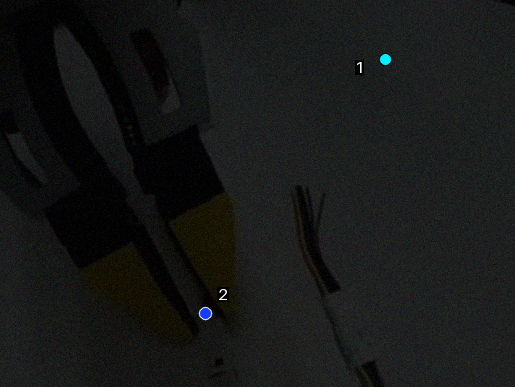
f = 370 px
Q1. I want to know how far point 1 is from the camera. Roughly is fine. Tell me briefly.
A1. 31 centimetres or so.

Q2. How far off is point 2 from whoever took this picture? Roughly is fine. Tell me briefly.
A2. I'd estimate 15 centimetres.

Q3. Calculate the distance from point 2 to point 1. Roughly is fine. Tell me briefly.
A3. It comes to 28 centimetres.

